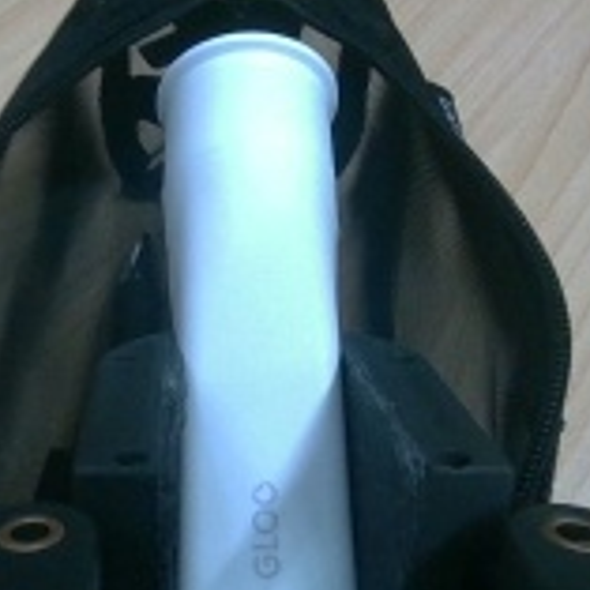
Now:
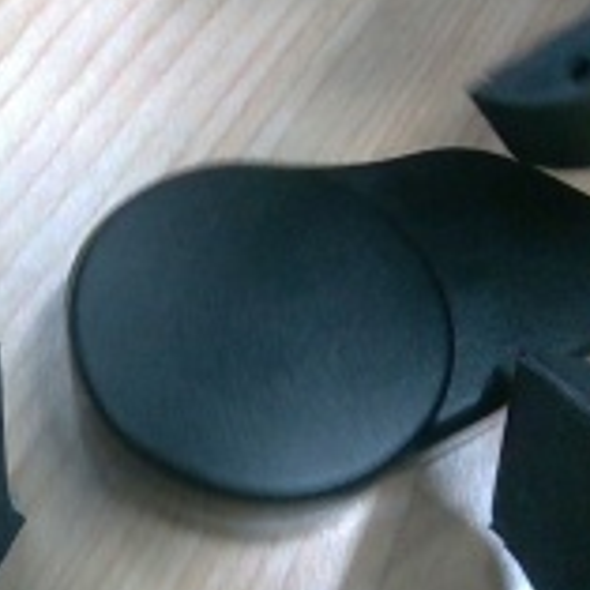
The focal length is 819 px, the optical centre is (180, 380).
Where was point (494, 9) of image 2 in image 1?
out of view
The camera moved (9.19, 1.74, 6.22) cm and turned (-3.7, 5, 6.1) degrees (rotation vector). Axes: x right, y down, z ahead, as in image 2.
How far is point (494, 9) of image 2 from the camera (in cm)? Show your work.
Same point in image 1: out of view, so can't triangulate
Depth ≈ 14.8 cm
